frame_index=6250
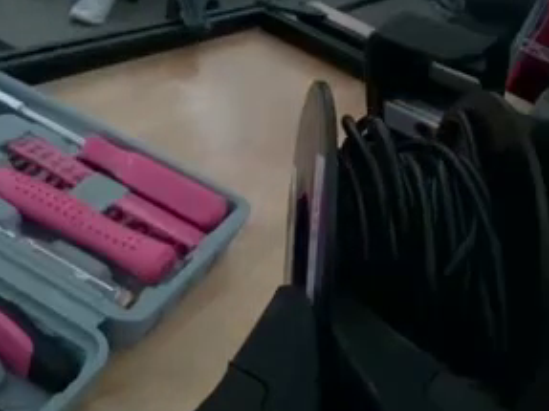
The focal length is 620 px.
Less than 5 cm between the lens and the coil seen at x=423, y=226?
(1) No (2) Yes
1
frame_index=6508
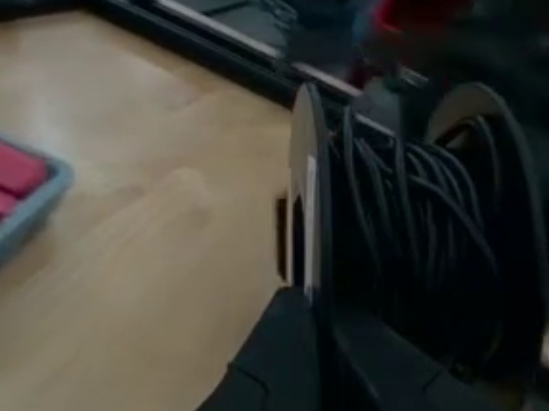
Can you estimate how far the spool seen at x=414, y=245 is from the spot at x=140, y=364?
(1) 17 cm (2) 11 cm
1
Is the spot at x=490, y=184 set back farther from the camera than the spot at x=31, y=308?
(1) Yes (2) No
2
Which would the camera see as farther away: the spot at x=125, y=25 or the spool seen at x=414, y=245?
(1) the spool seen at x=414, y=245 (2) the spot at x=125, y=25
2
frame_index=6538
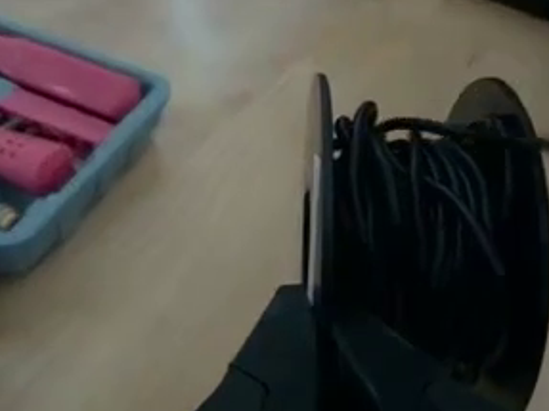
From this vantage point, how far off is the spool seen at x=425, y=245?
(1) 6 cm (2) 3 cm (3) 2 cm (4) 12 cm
4
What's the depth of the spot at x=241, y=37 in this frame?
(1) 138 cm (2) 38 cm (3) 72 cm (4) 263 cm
2
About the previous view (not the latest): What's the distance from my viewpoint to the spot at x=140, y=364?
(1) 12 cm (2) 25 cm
2
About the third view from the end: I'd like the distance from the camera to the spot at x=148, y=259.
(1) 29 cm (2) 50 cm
1
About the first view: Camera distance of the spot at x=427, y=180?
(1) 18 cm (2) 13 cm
2
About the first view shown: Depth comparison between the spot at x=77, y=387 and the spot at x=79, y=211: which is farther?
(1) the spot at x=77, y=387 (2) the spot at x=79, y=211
2
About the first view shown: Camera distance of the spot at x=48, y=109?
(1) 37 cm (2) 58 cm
1
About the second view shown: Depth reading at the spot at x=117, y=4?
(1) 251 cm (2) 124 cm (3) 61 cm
3
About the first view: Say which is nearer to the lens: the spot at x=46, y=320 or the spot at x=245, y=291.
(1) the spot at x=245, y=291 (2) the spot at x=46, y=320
2
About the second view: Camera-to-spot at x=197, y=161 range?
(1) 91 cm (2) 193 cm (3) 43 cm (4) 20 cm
3
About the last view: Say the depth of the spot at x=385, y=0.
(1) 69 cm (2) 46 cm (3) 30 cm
2
